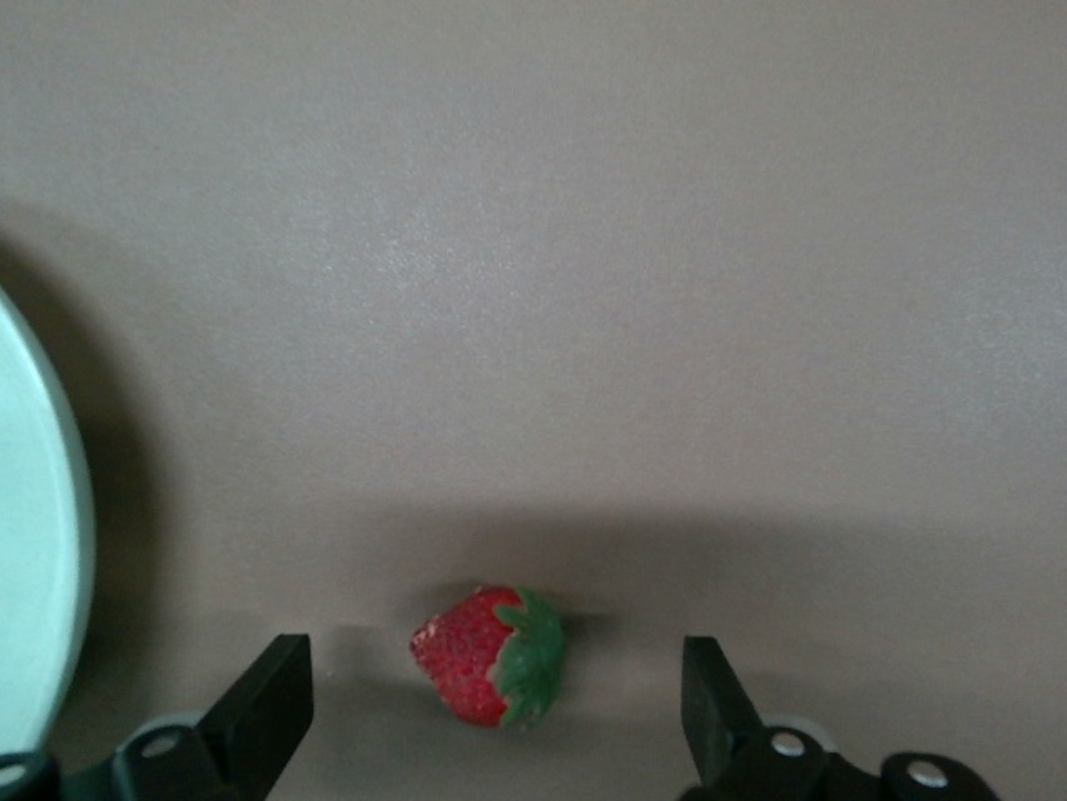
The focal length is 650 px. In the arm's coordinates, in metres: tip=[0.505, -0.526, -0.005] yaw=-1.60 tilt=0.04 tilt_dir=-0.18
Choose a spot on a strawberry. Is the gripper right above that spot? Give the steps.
Strawberry: at (490, 656)
Where the gripper would land: (498, 652)
Error right in the image ≈ 0.000 m
Error up in the image ≈ 0.009 m
Image right, in the arm's axes = (cos(yaw), sin(yaw)) = (cos(-1.60), sin(-1.60)) = (-0.029, -1.000)
Image up, in the arm's axes = (-sin(yaw), cos(yaw)) = (1.000, -0.029)
Move = error right · image right + error up · image up = 0.000 · (-0.029, -1.000) + 0.009 · (1.000, -0.029) = (0.009, 0.000) m
Goal = tip + move = (0.505, -0.526) + (0.009, 0.000) = (0.514, -0.526) m
Distance to move = √(0.009² + 0.000²) = 0.009 m
Lined up (within 0.02 m)? 0.009 < 0.02, so yes
